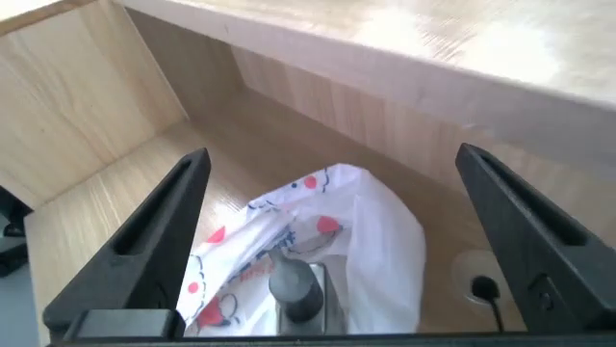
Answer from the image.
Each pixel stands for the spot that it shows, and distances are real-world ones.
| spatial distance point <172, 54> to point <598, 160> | 61 centimetres |
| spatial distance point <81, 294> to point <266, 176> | 42 centimetres |
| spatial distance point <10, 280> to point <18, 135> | 115 centimetres |
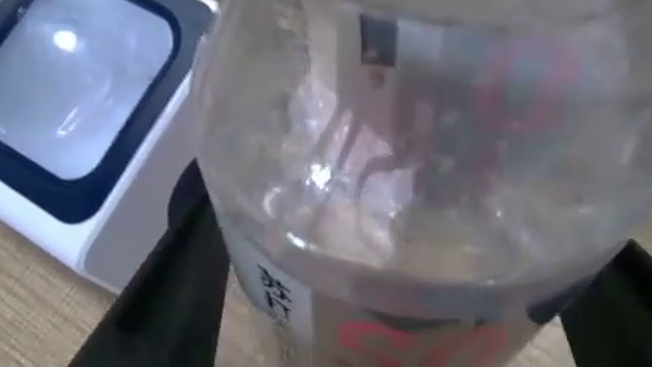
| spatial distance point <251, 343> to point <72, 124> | 11 centimetres |
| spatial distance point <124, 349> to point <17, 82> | 14 centimetres |
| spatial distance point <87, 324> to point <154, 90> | 11 centimetres |
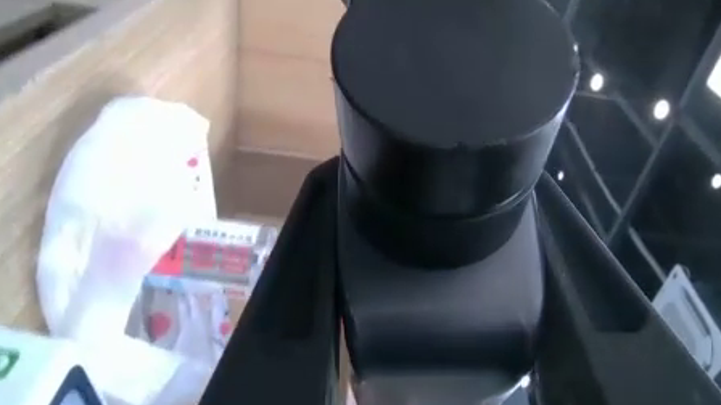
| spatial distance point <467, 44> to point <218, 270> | 34 centimetres |
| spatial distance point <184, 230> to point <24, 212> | 10 centimetres |
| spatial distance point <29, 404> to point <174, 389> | 24 centimetres |
